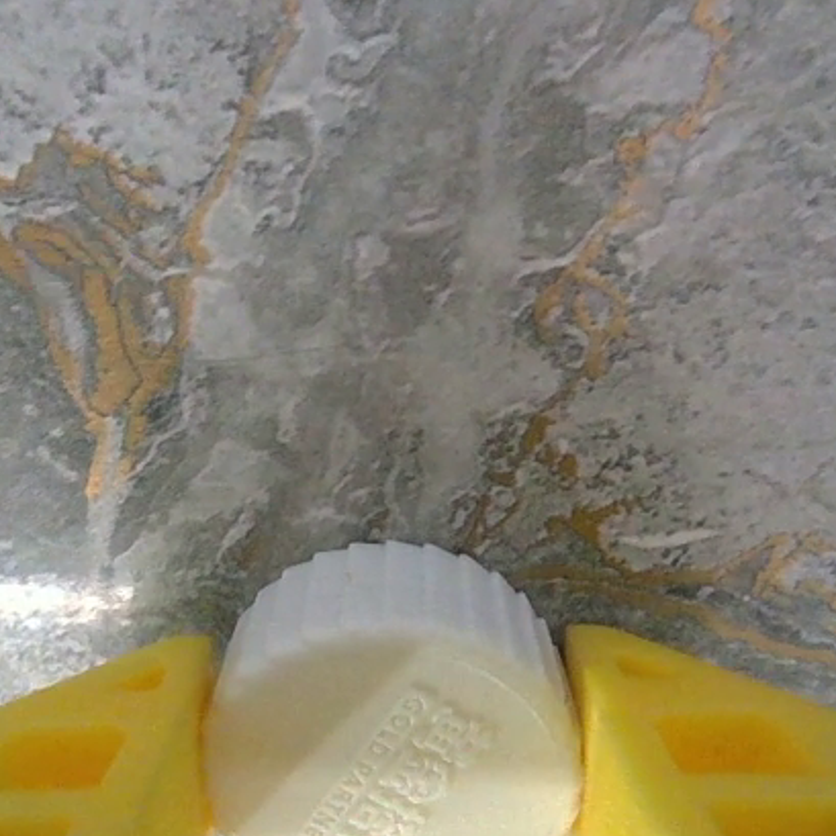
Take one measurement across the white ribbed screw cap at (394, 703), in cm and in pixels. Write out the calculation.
Physical size: about 3.5 cm
Opposite edges: (211, 703), (569, 703)
Size in the image = 569 - 211 = 358 px
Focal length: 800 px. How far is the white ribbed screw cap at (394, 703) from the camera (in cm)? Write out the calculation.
Distance = focal length * physical size / size in the image = 800 * 3.5 / 358 = 7.8 cm
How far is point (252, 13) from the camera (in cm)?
7.6
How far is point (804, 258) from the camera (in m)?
0.080
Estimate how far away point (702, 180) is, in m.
0.079
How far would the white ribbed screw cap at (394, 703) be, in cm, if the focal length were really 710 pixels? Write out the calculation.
Distance = focal length * physical size / size in the image = 710 * 3.5 / 358 = 6.9 cm
